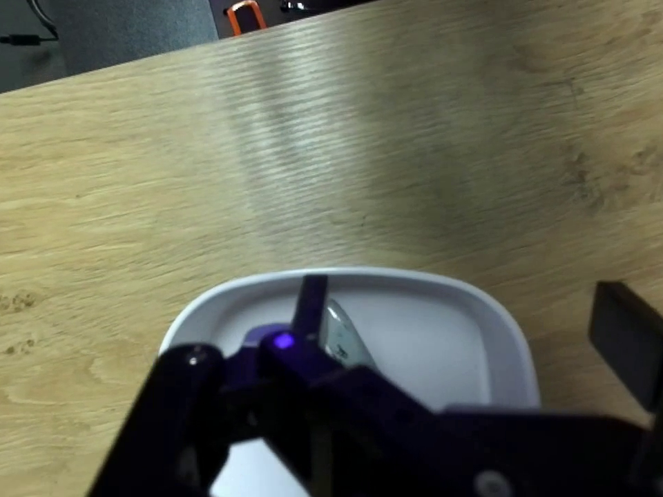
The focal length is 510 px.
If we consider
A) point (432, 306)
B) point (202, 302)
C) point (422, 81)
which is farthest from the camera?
point (422, 81)

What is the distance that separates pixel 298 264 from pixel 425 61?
140 mm

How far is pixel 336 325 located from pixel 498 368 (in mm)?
88

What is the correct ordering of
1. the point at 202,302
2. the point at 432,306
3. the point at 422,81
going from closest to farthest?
the point at 202,302
the point at 432,306
the point at 422,81

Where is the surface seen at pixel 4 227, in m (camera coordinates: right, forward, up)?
(-0.191, 0.306, 0.012)

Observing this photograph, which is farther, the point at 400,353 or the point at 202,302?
the point at 400,353

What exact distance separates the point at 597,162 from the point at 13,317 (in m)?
0.35

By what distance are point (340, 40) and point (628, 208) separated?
0.637 ft

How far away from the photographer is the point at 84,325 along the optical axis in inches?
11.83

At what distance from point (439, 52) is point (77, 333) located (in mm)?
267

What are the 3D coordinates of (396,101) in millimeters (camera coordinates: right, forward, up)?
(38, 295, 86)

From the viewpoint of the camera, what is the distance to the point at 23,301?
0.995 ft

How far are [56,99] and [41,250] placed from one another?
8.9 cm

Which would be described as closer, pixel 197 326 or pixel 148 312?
pixel 197 326

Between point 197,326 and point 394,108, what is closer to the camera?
point 197,326

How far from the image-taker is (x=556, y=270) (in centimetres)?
28.6

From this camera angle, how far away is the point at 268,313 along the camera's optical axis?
285 millimetres

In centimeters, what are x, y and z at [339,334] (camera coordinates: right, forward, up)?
(0.5, 28.1, -4.8)

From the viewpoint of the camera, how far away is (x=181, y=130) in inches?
11.89

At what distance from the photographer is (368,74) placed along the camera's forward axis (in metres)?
0.30

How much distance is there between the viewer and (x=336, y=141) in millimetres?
297

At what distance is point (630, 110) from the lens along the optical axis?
0.941 ft

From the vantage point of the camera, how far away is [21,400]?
30.0 cm
